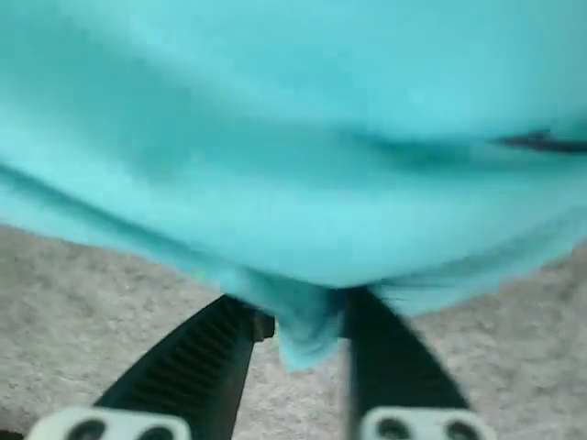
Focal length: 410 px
* **distance camera to the spot at pixel (158, 297) (cm):** 13.9
* **which farther the spot at pixel (535, 386) or the spot at pixel (298, 301):** spot at pixel (535, 386)
* **the spot at pixel (462, 282) observed depth (cm):** 11.3
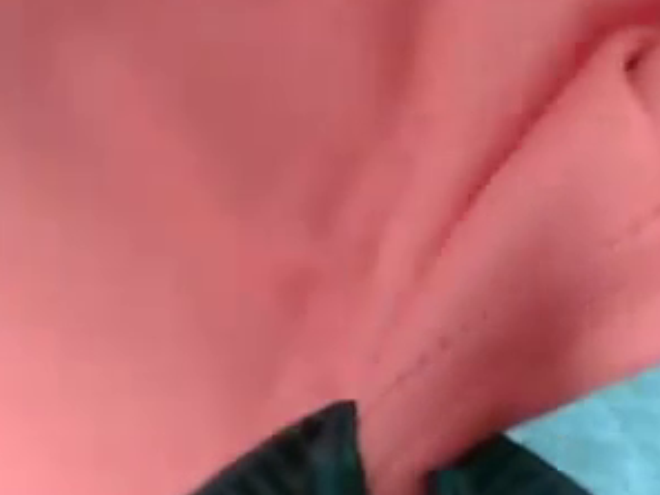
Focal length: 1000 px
* **distance camera to the spot at pixel (255, 68) (cm):** 15.4
* **which farther the spot at pixel (45, 400) or the spot at pixel (297, 5):** spot at pixel (45, 400)
* **the spot at pixel (201, 313) observed depth (cm):** 16.6
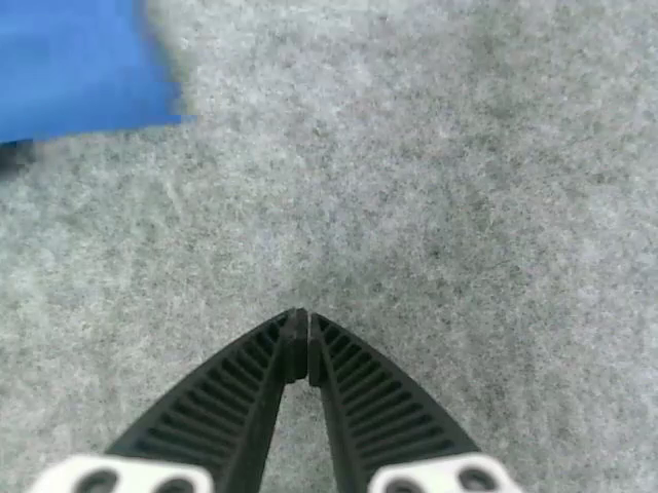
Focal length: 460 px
* **distance camera to the spot at pixel (217, 462) (cm):** 7.6
* **which farther the spot at pixel (169, 456) or the spot at pixel (193, 145):** spot at pixel (193, 145)
* **the spot at pixel (563, 319) observed depth (cm):** 14.1
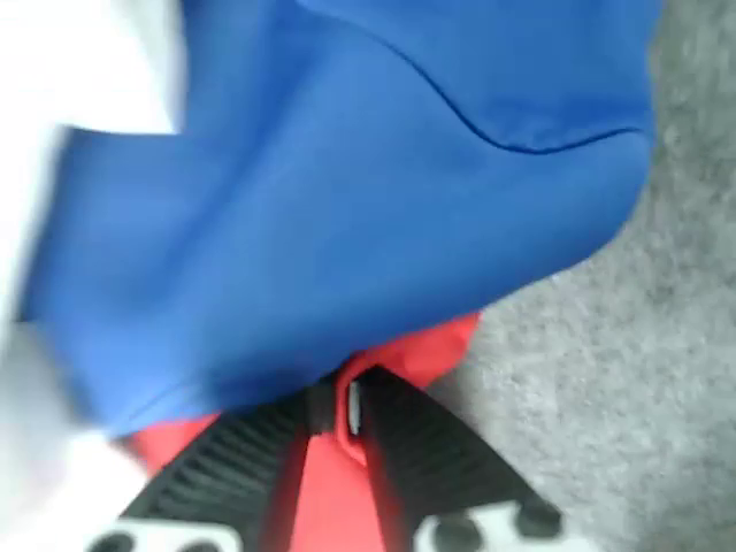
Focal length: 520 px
* **distance camera to the spot at pixel (539, 405) (cm):** 17.1
* **the spot at pixel (98, 156) observed depth (cm):** 9.7
